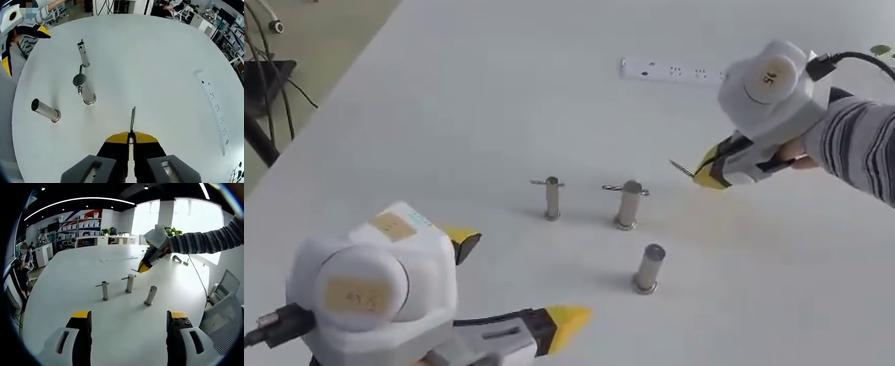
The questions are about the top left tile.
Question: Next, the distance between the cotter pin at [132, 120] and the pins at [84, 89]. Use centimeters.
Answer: 9.4 cm.

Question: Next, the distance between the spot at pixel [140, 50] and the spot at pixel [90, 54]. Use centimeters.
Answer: 13.5 cm.

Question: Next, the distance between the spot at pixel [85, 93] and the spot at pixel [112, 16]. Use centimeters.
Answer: 43.5 cm.

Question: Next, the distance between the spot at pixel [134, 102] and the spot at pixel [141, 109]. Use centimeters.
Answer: 1.8 cm.

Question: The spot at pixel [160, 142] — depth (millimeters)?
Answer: 148 mm.

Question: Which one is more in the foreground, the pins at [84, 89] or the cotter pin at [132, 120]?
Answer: The pins.

